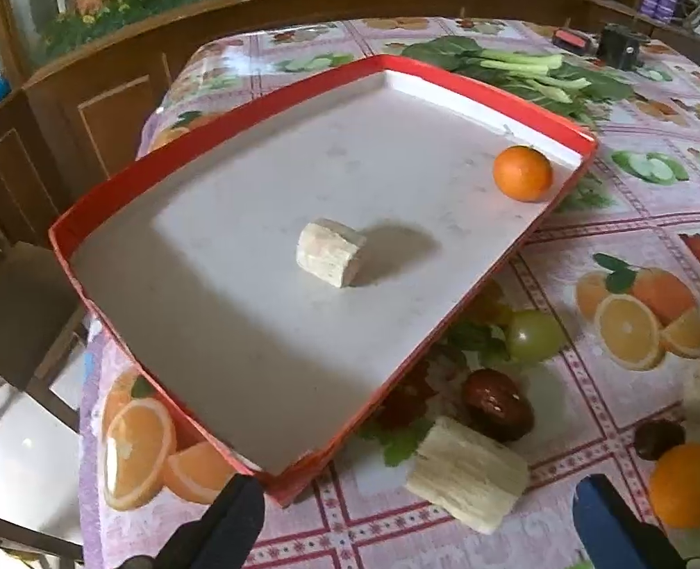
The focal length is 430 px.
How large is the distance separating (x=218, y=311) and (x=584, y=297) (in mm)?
180

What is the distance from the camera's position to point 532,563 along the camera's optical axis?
0.386 feet

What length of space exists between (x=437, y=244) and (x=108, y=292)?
17.0 cm

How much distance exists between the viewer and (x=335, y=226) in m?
0.186

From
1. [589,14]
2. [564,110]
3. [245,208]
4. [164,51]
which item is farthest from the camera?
[589,14]

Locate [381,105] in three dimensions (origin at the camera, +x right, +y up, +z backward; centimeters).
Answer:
(2.1, 14.5, -32.3)

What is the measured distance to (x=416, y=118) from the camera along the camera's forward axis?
1.011 feet

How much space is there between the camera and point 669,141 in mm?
318

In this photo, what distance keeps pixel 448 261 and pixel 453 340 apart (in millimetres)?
42

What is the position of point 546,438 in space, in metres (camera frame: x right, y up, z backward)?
(0.079, -0.061, -0.151)

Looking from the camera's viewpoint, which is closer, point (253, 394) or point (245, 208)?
point (253, 394)

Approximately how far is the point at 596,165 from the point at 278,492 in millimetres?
305

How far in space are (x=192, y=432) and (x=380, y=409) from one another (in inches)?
2.99

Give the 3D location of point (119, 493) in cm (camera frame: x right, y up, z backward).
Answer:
(-9.7, -7.7, -13.8)

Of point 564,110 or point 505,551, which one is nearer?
point 505,551

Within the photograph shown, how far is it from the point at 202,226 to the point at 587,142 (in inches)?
9.93

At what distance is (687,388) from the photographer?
144 mm

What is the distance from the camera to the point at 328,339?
175 millimetres

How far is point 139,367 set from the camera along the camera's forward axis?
136 mm

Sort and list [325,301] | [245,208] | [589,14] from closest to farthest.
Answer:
[325,301] → [245,208] → [589,14]

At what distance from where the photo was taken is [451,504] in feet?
0.398

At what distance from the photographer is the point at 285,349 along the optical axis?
0.173 m

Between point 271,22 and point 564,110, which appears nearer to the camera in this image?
point 564,110
